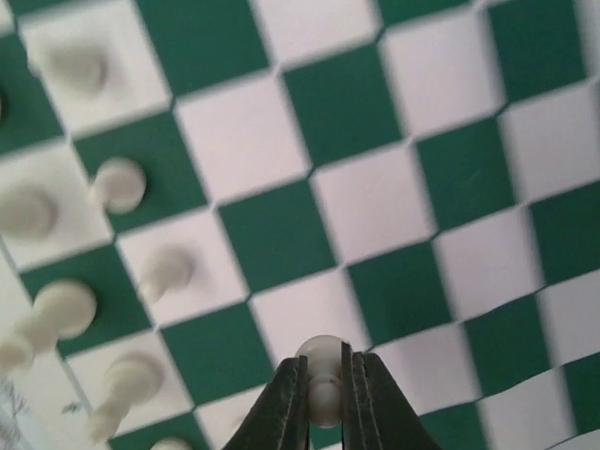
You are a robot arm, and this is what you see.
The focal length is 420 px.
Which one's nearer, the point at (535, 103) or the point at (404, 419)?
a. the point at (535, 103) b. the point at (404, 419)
b.
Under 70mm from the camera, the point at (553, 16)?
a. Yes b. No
b.
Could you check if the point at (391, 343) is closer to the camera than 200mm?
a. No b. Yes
b.
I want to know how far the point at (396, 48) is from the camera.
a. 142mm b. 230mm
a.
